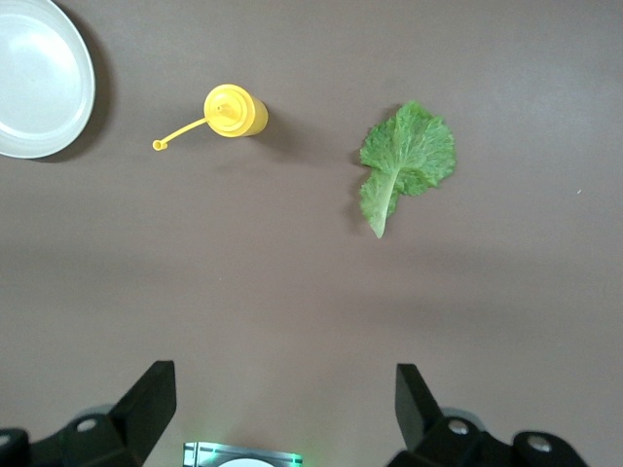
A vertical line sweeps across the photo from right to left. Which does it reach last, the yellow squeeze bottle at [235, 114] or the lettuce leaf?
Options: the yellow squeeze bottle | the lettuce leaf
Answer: the yellow squeeze bottle
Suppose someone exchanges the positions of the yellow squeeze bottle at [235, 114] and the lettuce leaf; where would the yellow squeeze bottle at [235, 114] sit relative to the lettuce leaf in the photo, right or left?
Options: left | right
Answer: right
